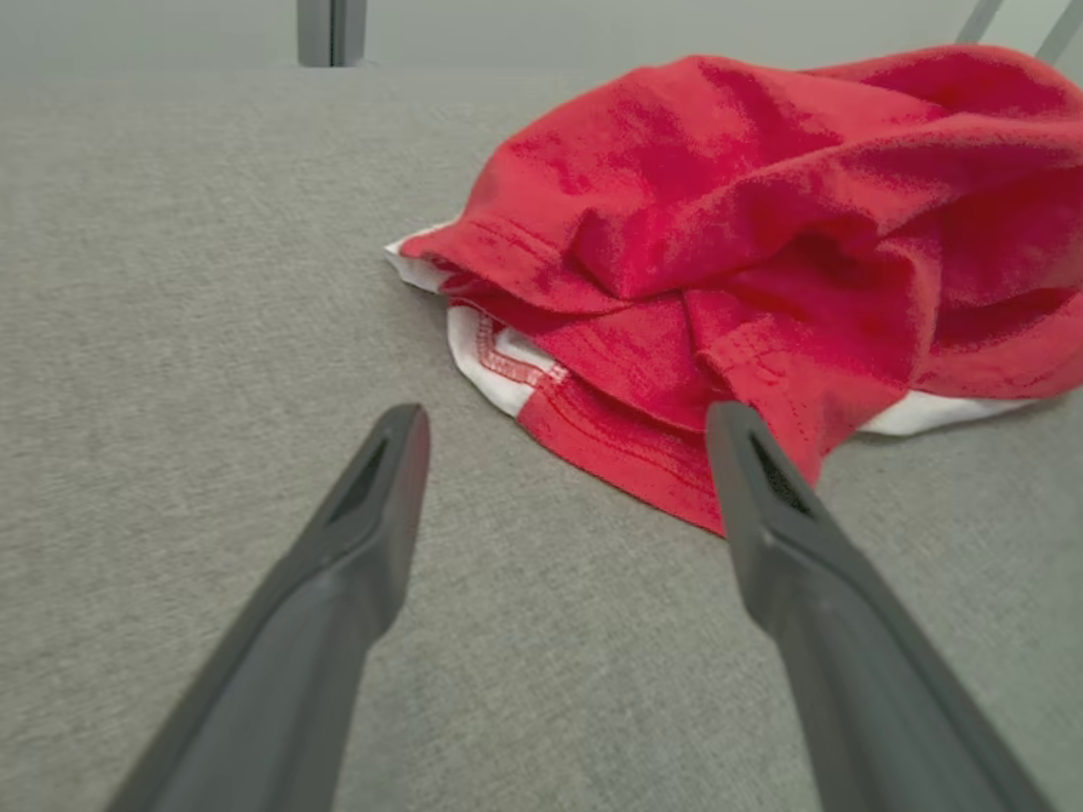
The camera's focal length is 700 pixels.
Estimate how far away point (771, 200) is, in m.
0.207
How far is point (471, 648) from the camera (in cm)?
16.5
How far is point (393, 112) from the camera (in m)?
0.340
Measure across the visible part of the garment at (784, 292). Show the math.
Physical size ≈ 13.6 cm
Edge pixels: (690, 57), (844, 441)
Apparent size = √((844 − 690)² + (441 − 57)²) = 414 px
